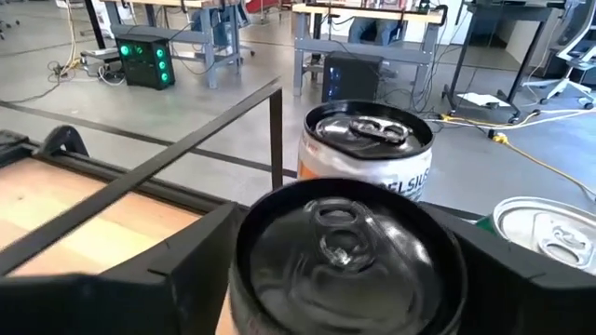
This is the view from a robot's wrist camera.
The gap between the jaw tips and the white-and-orange can is about 3.0 cm.
